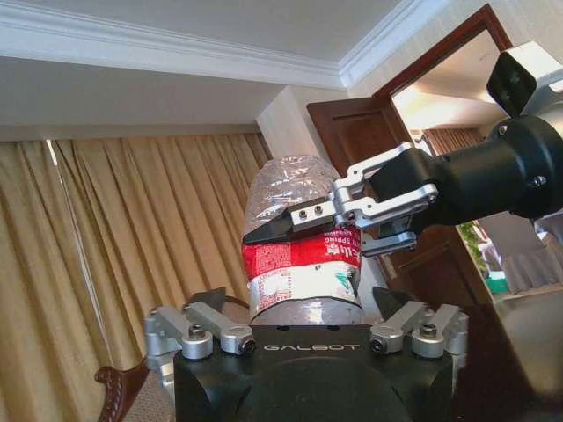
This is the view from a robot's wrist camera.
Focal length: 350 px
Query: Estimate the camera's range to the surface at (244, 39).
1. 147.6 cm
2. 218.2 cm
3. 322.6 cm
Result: 2
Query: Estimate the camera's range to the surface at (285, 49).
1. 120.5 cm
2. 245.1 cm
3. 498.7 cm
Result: 2
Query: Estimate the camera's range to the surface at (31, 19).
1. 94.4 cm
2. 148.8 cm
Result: 2
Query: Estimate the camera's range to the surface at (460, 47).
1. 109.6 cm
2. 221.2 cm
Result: 2
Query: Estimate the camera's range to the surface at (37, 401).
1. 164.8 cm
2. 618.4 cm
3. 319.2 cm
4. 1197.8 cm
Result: 1
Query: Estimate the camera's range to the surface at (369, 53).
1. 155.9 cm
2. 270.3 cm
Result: 2
